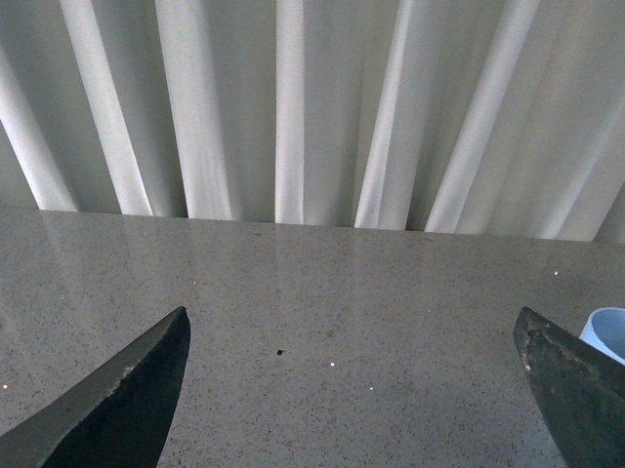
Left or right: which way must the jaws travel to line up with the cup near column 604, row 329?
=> From what I can see, right.
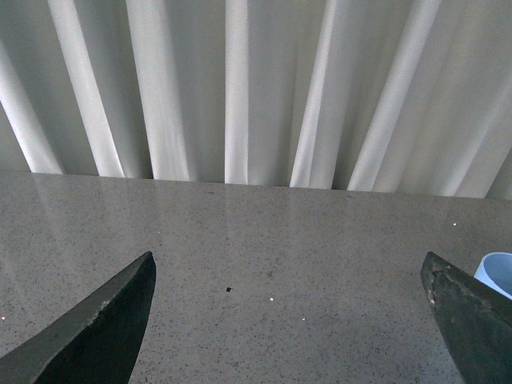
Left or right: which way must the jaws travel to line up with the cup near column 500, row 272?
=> From what I can see, right.
